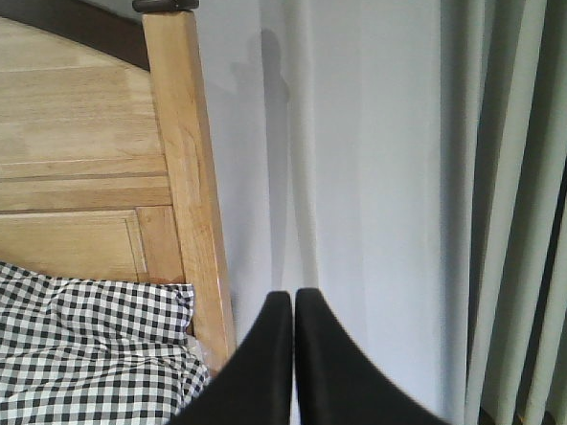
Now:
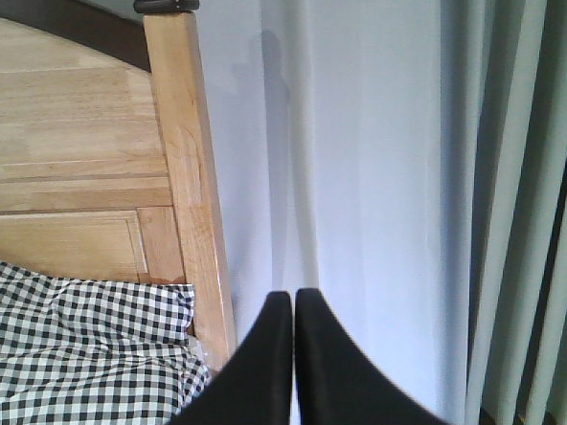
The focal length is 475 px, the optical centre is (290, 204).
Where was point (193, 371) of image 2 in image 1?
[193, 371]
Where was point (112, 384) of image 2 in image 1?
[111, 384]
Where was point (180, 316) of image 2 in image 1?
[179, 316]
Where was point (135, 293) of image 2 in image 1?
[134, 293]
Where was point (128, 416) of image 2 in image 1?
[127, 416]
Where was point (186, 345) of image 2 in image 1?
[185, 344]
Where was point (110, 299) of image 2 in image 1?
[109, 298]
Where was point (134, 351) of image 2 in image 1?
[133, 351]
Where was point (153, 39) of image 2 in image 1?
[152, 38]
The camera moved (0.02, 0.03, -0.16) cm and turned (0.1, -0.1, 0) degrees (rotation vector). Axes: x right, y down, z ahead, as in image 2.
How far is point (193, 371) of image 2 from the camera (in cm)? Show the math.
Same point in image 1: (193, 371)
Lens distortion: small
Without the rotation = (193, 371) rotated by (-0.1, 0.1, 0) degrees = (194, 372)
Disparity in x = 194 - 193 = 1 px, too small to triangulate
Depth: about 75.0 cm
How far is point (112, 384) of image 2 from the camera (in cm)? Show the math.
Same point in image 1: (111, 384)
Lens distortion: small
Without the rotation = (111, 384) rotated by (-0.1, 0.1, 0) degrees = (112, 385)
Disparity in y = 385 - 384 = 1 px, too small to triangulate
Depth: about 64.4 cm
